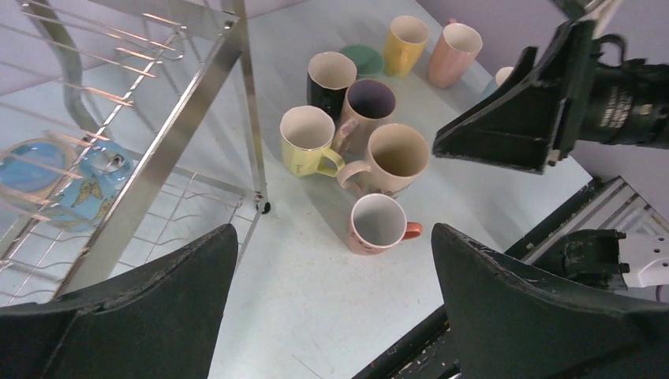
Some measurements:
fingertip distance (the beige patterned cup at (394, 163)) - 414 mm
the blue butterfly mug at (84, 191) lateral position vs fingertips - 301 mm left
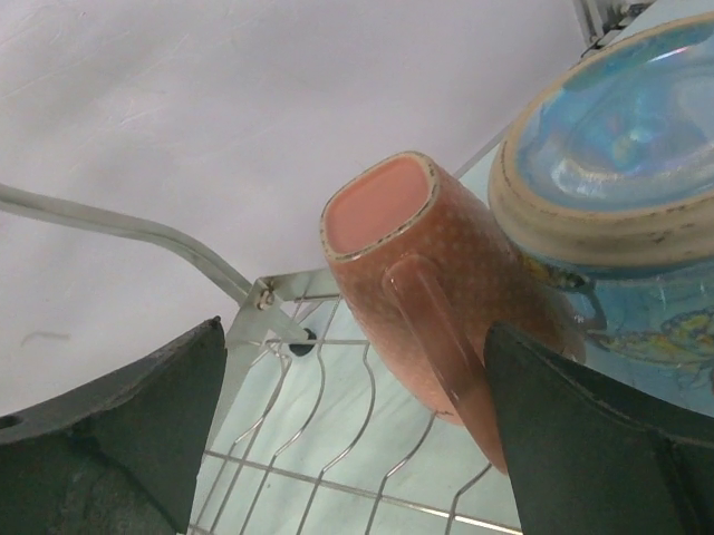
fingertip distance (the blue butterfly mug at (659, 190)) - 88 mm
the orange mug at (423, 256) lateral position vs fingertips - 21 mm right
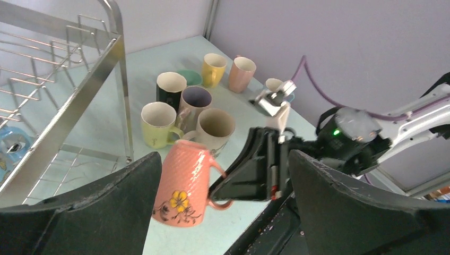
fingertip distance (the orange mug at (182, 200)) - 170 mm
